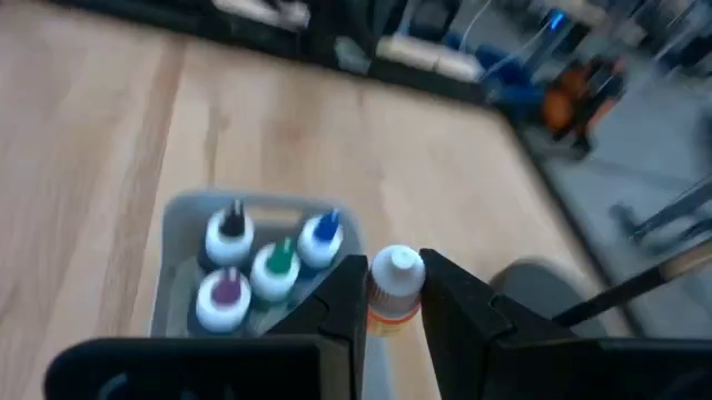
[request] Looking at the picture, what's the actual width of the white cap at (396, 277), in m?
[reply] 0.014 m
